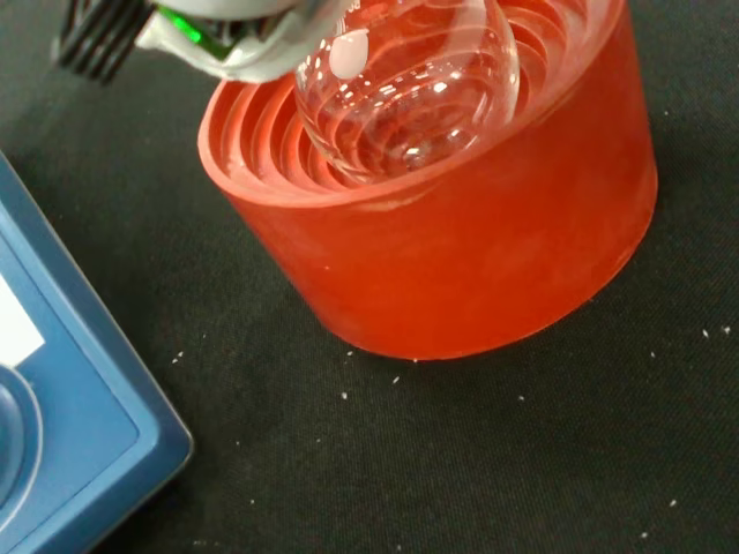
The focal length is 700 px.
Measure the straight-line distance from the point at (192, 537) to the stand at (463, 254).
Around 8.3cm.

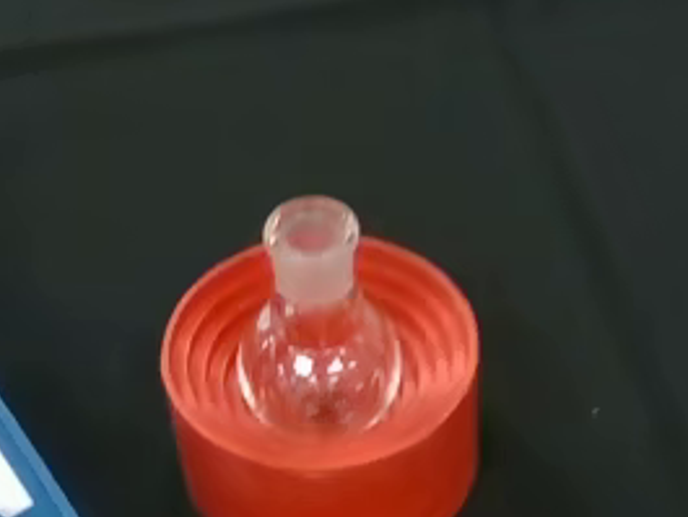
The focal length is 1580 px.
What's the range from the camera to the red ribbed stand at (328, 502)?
Around 44.9cm.

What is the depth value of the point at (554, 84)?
Around 62.9cm.

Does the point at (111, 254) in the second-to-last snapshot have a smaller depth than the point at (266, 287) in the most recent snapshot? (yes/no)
Yes.

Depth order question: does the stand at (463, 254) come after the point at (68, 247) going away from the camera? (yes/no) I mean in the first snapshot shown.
No.

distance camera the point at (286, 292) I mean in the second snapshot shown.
Around 44.9cm.

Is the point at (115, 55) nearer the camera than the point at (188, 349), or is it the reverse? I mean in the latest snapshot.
The point at (188, 349).

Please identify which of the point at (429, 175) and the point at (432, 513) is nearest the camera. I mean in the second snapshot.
The point at (432, 513).

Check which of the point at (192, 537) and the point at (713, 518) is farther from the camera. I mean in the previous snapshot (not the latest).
The point at (192, 537).

